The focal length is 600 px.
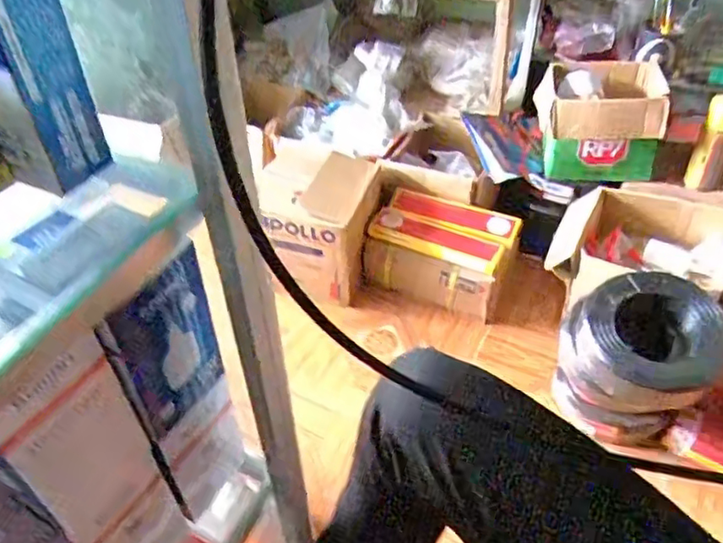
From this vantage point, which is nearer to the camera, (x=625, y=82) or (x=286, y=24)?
(x=625, y=82)

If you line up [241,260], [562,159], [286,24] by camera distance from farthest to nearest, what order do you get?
[286,24] → [562,159] → [241,260]

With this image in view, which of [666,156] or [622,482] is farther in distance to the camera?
[666,156]

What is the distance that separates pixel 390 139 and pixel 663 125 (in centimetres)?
64.1

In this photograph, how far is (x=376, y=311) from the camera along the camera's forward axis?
1.431 m

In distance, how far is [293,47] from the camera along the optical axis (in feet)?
5.753

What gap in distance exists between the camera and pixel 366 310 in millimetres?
1433

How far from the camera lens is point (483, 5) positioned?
1.465 meters

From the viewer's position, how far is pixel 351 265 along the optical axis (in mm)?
1381

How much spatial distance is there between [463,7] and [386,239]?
0.639 m

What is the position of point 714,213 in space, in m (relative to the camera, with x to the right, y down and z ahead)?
(0.736, -0.121, 1.247)

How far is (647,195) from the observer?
4.134ft

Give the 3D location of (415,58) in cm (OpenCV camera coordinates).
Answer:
(15.4, -59.9, 168.4)

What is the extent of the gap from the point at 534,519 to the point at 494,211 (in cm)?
100.1

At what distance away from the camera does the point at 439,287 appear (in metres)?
1.366

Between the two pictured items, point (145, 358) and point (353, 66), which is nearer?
point (145, 358)

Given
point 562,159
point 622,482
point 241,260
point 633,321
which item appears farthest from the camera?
point 562,159

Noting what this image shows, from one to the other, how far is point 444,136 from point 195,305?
1.196 metres

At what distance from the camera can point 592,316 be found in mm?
1004

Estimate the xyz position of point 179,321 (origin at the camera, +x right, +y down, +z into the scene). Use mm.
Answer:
(-134, 37, 441)

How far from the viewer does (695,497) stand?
111.3 centimetres

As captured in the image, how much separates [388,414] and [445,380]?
2.43 inches

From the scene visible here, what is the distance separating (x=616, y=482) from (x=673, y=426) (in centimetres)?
72.4
